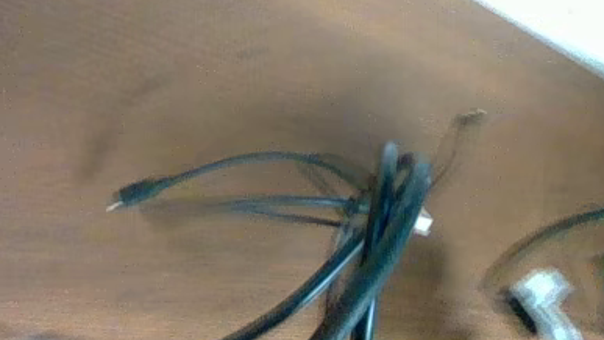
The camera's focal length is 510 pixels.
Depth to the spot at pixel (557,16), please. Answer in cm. It's about 67 centimetres away.
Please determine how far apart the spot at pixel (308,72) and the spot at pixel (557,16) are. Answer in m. About 0.42 metres, straight-line.
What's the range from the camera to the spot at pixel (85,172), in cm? About 35 centimetres.
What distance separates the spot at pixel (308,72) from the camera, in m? That's 0.46 metres.
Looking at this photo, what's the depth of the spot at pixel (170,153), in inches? It's about 15 inches away.
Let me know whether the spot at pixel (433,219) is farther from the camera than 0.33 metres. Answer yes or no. yes
